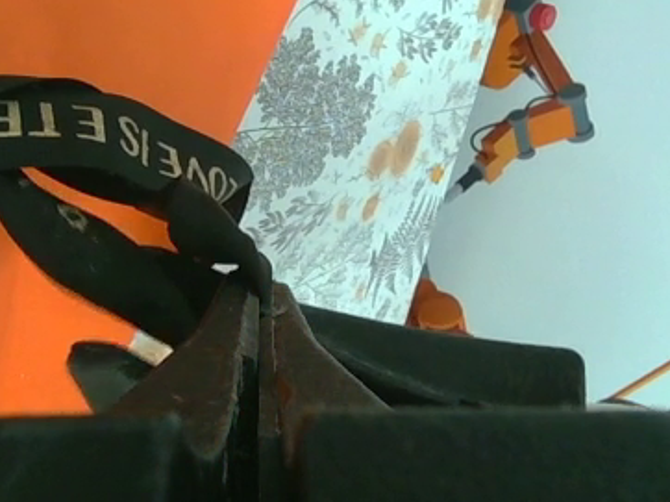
- How far are pixel (570, 236) and pixel (589, 175) from each other?
a: 6.0 cm
b: 2.8 cm
c: 12.9 cm
d: 1.3 cm
- a: 6.0 cm
- How far are pixel (63, 126) and pixel (174, 325) from each other?
a: 2.9 cm
b: 5.1 cm
c: 9.2 cm
- b: 5.1 cm
- How far are pixel (504, 95) and pixel (339, 223) from each other?
a: 55.7 cm
b: 28.9 cm
- b: 28.9 cm
- depth of pixel (570, 236)
a: 71.5 cm
b: 250.3 cm
c: 164.8 cm
d: 108.5 cm
- a: 71.5 cm
- Can you see whether pixel (339, 223) or pixel (174, 325) is farther from the camera?
a: pixel (339, 223)
b: pixel (174, 325)
- a: pixel (339, 223)
- camera to pixel (504, 95) longer than camera to pixel (506, 349)?
a: No
b: Yes
- b: Yes
